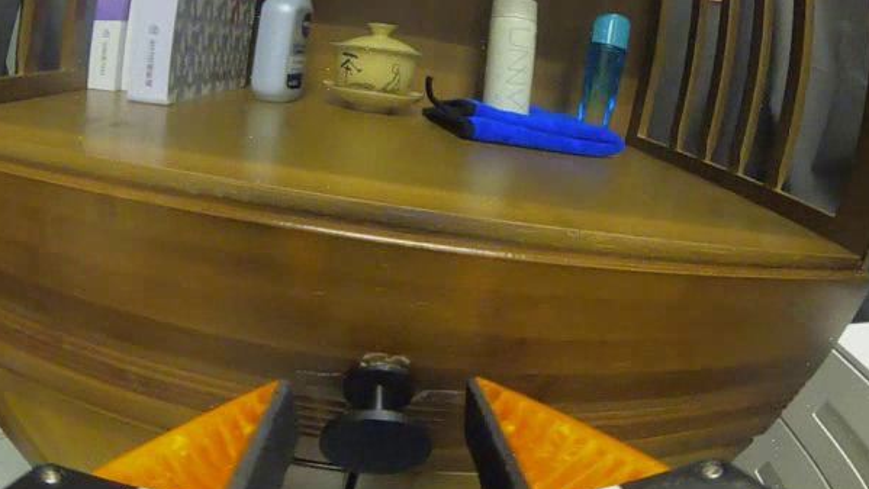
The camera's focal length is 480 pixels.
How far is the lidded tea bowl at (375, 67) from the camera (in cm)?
39.3
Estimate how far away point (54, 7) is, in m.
0.26
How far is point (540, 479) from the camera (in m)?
0.08
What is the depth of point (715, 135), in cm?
33.4
